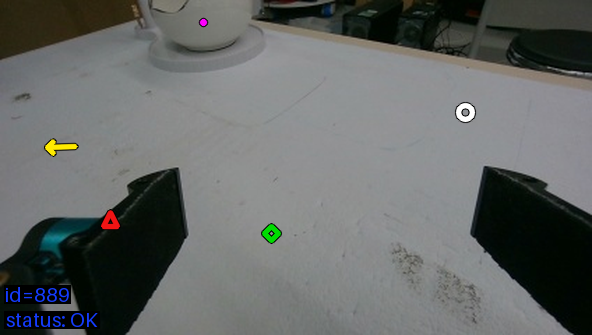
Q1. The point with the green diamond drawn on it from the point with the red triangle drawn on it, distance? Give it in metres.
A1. 0.137 m

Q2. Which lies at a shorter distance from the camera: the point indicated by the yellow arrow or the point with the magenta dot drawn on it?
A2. the point indicated by the yellow arrow

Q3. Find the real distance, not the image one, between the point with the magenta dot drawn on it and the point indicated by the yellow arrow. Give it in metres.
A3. 0.213 m

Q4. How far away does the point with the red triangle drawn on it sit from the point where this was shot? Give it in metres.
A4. 0.064 m

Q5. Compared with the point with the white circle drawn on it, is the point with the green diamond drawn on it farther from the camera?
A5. no

